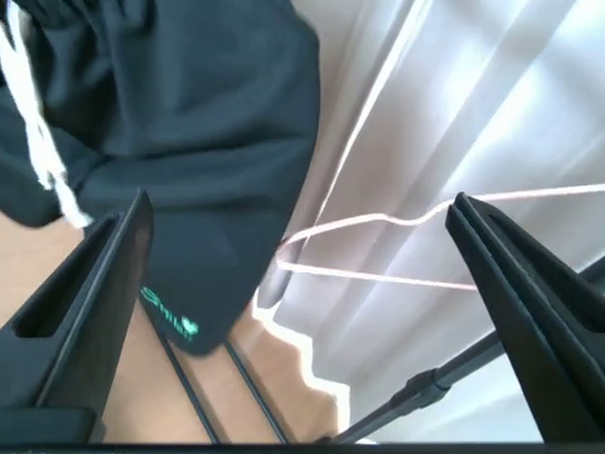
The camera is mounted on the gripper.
Find the distance between the spot at pixel <339, 366> and the camera. A rough figure will do. Say it as you would aloud. Answer: One hundred twenty-three centimetres
Where along the depth axis is the spot at pixel <371, 373>, counting from the camera? A rough figure will do. Say it as you would aloud. Answer: One hundred twelve centimetres
i need the depth for the spot at pixel <256, 371>
A rough figure will do. Say it as you would aloud. Answer: One hundred twenty-four centimetres
From where this photo was taken, how far away is the spot at pixel <519, 105>? A rough figure will do. Say it as you would aloud. Answer: Fifty-five centimetres
How far is the spot at pixel <425, 302> from where the picture was taken? A rough figure will do. Say it as you would aloud. Answer: Eighty-five centimetres
Give the depth of the spot at pixel <567, 175> relative to the camera. A rough figure will do. Say it as you would aloud. Answer: Fifty-four centimetres
I need the actual distance from the spot at pixel <425, 302> to the spot at pixel <567, 175>, not the on-screen one. A rough figure will do. Say it as you would aloud. Answer: Thirty-nine centimetres
Need depth of the spot at pixel <600, 188> from the camera. A rough figure will do. Say it as you would aloud. Answer: Fifty-one centimetres
